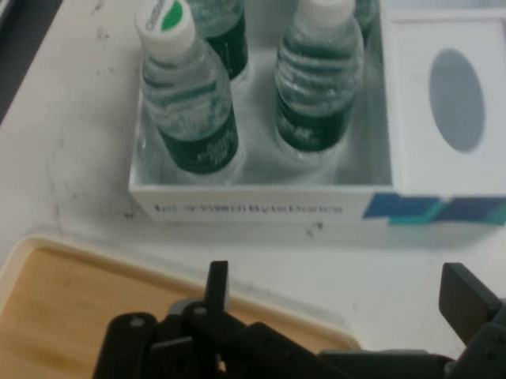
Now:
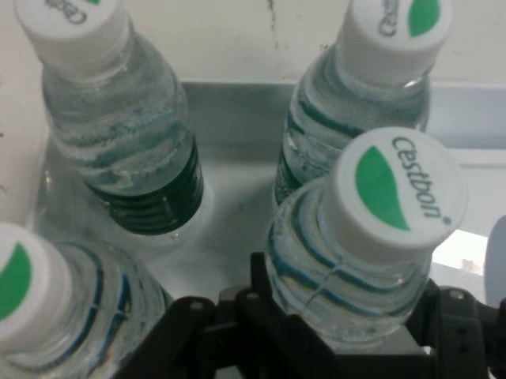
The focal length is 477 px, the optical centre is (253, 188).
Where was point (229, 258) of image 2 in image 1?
[263, 103]
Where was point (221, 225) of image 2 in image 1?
[257, 84]
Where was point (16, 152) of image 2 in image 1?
[117, 41]
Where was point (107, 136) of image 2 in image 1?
out of view
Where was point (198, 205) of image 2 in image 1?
[242, 65]
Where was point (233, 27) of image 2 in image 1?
out of view
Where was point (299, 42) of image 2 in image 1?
out of view
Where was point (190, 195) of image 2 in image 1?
[237, 50]
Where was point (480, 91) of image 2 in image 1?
out of view
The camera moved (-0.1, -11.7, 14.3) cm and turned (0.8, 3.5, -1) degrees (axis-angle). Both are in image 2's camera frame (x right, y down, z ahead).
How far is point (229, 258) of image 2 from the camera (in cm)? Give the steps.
Same point in image 1: (263, 103)
Lens distortion: small
With the camera's turn undone = (263, 103) rotated by (-0.8, -3.5, 1) degrees = (235, 110)
Disparity in y = 110 − 258 = -148 px
Pixels from centre = 110 − 188 = -78 px
Depth = (focal length × move down − pixels from centre × move ahead) / disparity = (477 × (-11.7) − (-78) × 14.3) / (-148) = (-5580.9 − (-1115.4)) / (-148) = -4465.5 / (-148) = 30.2 cm
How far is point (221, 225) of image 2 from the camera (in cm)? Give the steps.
Same point in image 1: (257, 84)
Lens distortion: small
With the camera's turn undone = (257, 84) rotated by (-0.8, -3.5, 1) degrees = (230, 91)
Disparity in y = 91 − 225 = -134 px
Pixels from centre = 91 − 188 = -97 px
Depth = (focal length × move down − pixels from centre × move ahead) / disparity = (477 × (-11.7) − (-97) × 14.3) / (-134) = (-5580.9 − (-1387.1)) / (-134) = -4193.8 / (-134) = 31.3 cm
